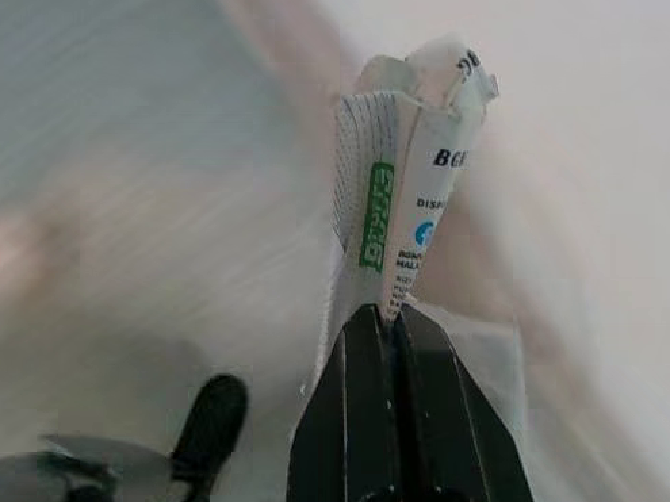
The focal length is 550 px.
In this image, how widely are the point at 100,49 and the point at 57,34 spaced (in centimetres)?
8.1

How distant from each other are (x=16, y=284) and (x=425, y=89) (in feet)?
3.007

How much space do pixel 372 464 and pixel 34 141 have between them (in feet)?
3.115

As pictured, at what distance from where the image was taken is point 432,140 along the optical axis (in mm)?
82

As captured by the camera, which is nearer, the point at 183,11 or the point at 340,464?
the point at 340,464

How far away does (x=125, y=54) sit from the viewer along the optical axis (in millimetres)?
865

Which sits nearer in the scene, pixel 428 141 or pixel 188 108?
pixel 428 141

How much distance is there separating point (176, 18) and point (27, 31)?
25.2cm

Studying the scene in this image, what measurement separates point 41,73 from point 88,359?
0.462 metres

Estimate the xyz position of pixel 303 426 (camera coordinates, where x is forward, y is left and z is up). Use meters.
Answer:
(0.072, 0.004, -0.023)

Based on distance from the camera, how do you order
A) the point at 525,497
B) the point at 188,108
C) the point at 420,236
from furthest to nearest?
1. the point at 188,108
2. the point at 420,236
3. the point at 525,497

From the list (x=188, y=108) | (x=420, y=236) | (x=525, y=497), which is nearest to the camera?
(x=525, y=497)

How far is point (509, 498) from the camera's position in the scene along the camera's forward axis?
0.066 m

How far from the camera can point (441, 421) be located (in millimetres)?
73

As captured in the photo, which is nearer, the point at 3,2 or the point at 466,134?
the point at 466,134

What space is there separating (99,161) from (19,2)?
0.316 meters

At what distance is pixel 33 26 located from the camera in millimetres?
891

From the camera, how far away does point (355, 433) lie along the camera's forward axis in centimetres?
7.1

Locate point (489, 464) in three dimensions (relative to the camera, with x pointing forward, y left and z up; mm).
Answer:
(69, -19, -27)

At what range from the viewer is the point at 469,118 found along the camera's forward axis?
0.080 meters

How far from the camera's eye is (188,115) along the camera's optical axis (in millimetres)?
844

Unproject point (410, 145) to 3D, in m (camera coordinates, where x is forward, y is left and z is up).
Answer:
(0.084, -0.012, 0.016)

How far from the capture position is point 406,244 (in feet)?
0.305
